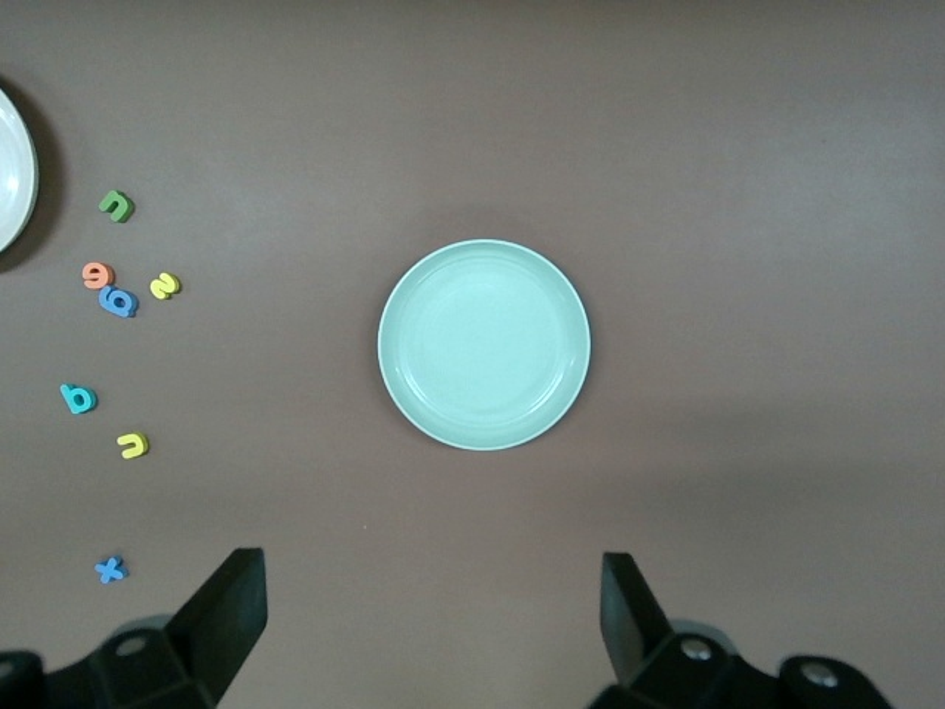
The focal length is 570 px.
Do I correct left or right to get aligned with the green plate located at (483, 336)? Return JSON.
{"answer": "right"}

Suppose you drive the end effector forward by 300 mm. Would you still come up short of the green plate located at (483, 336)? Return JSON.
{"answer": true}

